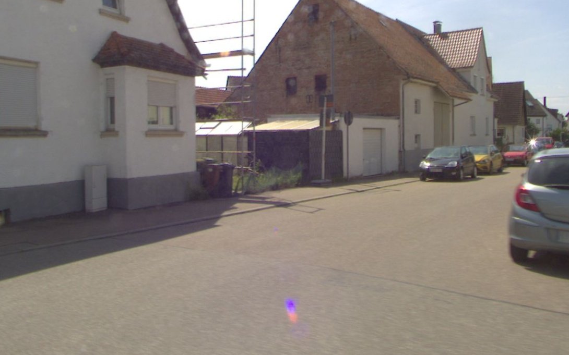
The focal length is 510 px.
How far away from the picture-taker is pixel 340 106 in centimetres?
2808

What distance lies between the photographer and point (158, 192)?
41.4 feet

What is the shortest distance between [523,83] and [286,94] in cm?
5040

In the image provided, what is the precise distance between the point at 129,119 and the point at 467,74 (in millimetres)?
31996

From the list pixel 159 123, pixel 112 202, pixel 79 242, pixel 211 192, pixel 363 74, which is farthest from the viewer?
pixel 363 74

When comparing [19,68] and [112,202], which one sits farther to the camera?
[112,202]

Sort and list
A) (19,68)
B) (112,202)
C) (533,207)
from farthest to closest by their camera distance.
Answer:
(112,202) → (19,68) → (533,207)

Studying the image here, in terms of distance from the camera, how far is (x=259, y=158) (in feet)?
65.0

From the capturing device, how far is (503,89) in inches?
2743

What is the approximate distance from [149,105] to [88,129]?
1.56 meters

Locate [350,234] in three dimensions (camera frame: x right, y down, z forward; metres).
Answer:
(1.10, 0.92, 8.83)

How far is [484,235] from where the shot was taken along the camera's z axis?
8.91 m

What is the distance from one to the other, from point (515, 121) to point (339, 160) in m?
52.5

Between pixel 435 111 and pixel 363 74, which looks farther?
pixel 435 111

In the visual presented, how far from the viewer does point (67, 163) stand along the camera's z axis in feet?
36.1

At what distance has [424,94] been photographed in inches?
1145

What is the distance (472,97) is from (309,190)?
25433mm

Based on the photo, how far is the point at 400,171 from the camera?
87.1 ft

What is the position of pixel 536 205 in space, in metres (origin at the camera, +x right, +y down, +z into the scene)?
(3.10, 0.32, 6.58)

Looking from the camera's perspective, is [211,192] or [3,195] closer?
[3,195]

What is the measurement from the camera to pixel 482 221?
1046cm

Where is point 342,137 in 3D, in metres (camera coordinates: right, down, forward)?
(2.35, -1.57, 21.01)

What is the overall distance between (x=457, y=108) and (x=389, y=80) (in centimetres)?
1040
